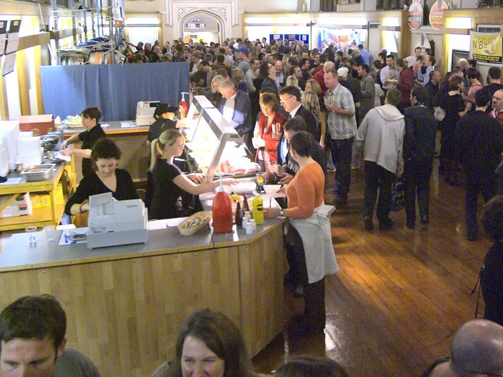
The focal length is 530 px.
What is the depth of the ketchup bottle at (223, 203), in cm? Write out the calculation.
Edge pixels: (220, 179), (223, 233)
Physical span: about 37.0 cm
Apparent span = sqrt((223 - 220)^2 + (233 - 179)^2) = 54 px
Depth = focal length * physical span / apparent span = 530 * 37.0 / 54 = 363.1 cm
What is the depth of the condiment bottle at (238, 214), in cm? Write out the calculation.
Edge pixels: (239, 200), (239, 228)
Physical span: about 19.8 cm
Apparent span = 228 - 200 = 28 px
Depth = focal length * physical span / apparent span = 530 * 19.8 / 28 = 374.8 cm
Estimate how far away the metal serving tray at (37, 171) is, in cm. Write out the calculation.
Edge pixels: (20, 174), (53, 170)
Physical span: about 33.5 cm
Apparent span = sqrt((53 - 20)^2 + (174 - 170)^2) = 33 px
Depth = focal length * physical span / apparent span = 530 * 33.5 / 33 = 538.0 cm
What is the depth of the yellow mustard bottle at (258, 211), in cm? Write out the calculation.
Edge pixels: (257, 193), (259, 225)
Physical span: about 22.6 cm
Apparent span = sqrt((259 - 257)^2 + (225 - 193)^2) = 32 px
Depth = focal length * physical span / apparent span = 530 * 22.6 / 32 = 374.3 cm
